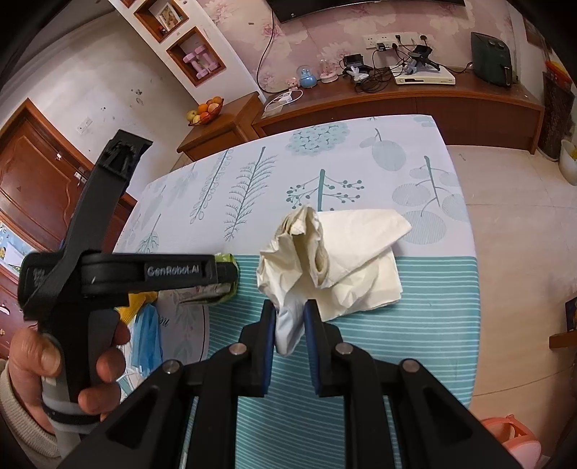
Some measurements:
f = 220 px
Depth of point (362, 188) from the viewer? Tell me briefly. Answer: The range from the camera to point (362, 188) is 19.9 cm.
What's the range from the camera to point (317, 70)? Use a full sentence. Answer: In this image, the depth of point (317, 70) is roughly 103.7 cm.
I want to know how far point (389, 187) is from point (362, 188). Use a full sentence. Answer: Measured in 3D, the distance from point (389, 187) to point (362, 188) is 2.6 cm.
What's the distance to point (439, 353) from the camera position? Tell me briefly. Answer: The photo places point (439, 353) at a depth of 11.0 cm.
